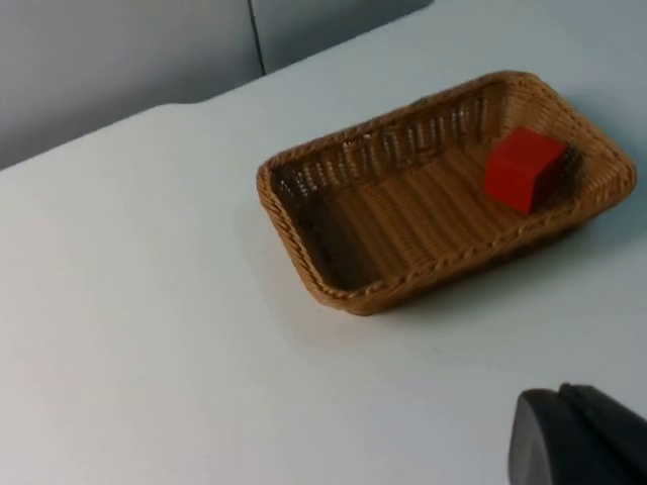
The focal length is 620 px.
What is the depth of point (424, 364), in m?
0.50
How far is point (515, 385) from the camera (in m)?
0.48
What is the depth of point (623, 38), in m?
0.75
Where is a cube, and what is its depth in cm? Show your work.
Pixel: (524, 171)
Endpoints: (506, 204), (541, 135)
Size in the image = sqrt((541 - 506)**2 + (204 - 135)**2) = 77 px
Actual size ~ 7.1 cm
Distance = focal length * actual size / size in the image = 620 * 7.1 / 77 = 57.2 cm
